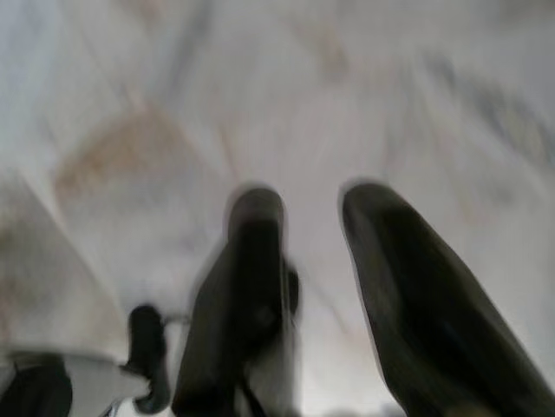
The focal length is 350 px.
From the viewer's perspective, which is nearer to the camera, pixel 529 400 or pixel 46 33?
pixel 529 400

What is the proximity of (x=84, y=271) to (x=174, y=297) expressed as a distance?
0.622 ft

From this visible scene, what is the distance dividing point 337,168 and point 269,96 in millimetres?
193

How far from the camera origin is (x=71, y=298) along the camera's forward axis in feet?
2.24

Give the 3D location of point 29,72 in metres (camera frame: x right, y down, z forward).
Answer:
(-0.538, -0.294, 0.767)

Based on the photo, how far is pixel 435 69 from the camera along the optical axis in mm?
666

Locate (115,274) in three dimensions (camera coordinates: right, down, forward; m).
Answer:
(-0.308, 0.134, 0.677)

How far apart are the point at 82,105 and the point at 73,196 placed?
0.625 feet

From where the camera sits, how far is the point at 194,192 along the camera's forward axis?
67.4cm

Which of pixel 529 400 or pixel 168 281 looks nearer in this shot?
pixel 529 400

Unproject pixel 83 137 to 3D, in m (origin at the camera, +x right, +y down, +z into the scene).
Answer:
(-0.388, -0.139, 0.708)

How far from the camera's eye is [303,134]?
0.67 metres

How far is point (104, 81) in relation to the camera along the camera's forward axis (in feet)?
2.37

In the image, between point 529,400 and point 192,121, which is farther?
point 192,121

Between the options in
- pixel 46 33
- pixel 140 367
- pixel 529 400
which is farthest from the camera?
pixel 46 33

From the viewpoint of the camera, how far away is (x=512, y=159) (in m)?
0.64

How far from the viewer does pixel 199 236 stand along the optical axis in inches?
26.26

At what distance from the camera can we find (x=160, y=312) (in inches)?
26.13

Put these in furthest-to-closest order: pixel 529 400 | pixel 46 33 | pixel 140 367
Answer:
pixel 46 33 → pixel 140 367 → pixel 529 400

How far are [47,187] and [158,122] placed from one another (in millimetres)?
264

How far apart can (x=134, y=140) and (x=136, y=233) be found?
0.604 feet

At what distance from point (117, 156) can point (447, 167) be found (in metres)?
0.64

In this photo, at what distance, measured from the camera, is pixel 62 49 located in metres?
0.77
